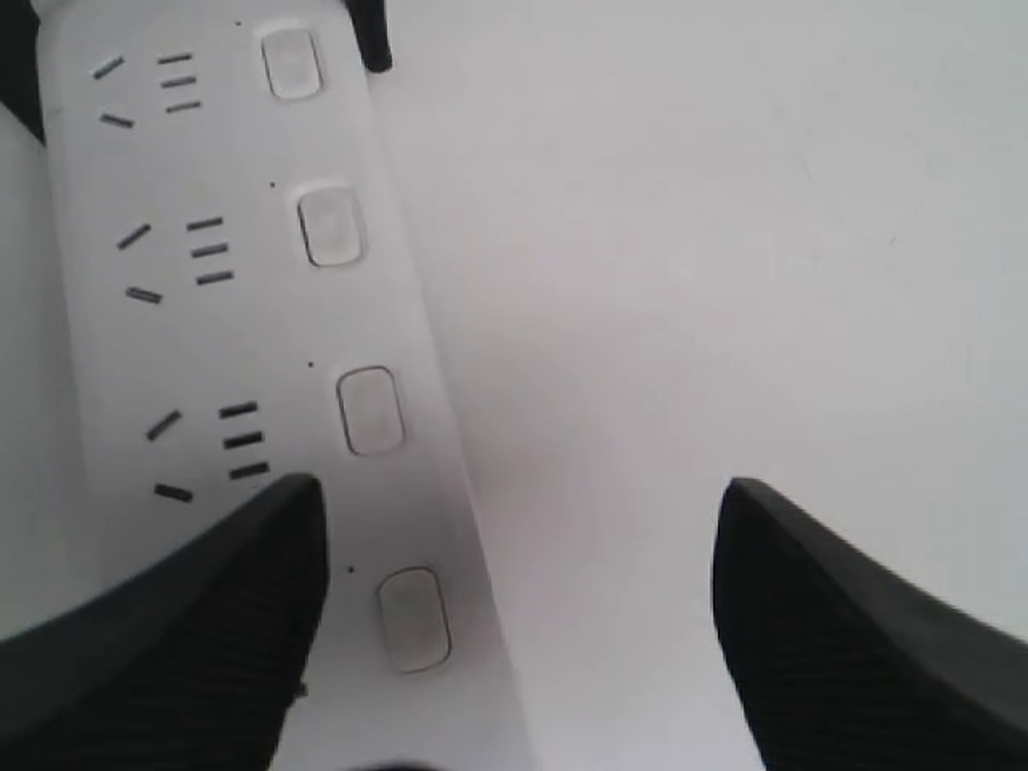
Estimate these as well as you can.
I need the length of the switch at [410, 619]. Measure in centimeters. 1.8 cm.
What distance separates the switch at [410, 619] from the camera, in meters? 0.148 m.
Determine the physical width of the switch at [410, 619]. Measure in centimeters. 1.2 cm.
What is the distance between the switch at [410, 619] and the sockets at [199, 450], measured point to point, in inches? 2.0 in.
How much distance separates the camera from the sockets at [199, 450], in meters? 0.154 m.
